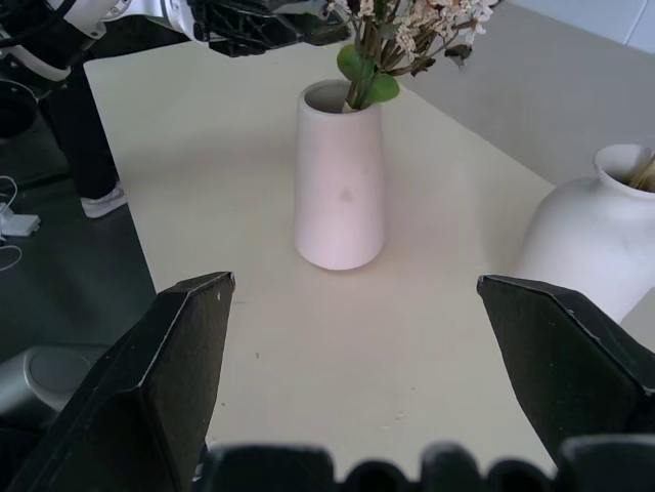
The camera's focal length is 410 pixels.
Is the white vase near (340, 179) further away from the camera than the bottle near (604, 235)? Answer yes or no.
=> Yes
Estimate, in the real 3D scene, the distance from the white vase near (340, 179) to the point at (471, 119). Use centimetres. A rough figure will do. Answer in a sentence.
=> A straight line from the white vase near (340, 179) to the point at (471, 119) would be 33 centimetres long.
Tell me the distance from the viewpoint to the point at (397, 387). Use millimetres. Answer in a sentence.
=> The range from the camera to the point at (397, 387) is 283 millimetres.
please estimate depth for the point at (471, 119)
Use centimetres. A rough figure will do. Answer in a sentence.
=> Along the camera's viewing axis, the point at (471, 119) is 53 centimetres out.
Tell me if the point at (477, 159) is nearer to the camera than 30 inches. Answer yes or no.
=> Yes
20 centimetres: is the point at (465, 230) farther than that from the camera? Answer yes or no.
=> Yes
